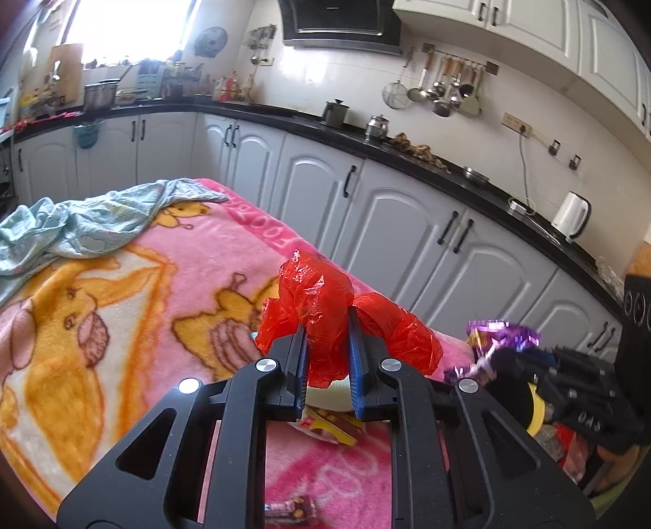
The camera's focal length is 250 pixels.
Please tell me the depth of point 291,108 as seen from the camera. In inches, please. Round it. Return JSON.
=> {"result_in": 61}
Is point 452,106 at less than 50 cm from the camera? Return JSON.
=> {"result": false}
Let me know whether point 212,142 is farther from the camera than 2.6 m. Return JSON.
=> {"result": false}
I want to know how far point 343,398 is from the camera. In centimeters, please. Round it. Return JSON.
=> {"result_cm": 20}
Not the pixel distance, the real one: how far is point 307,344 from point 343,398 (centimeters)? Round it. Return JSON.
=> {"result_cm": 15}
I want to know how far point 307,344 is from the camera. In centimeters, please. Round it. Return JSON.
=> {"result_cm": 9}
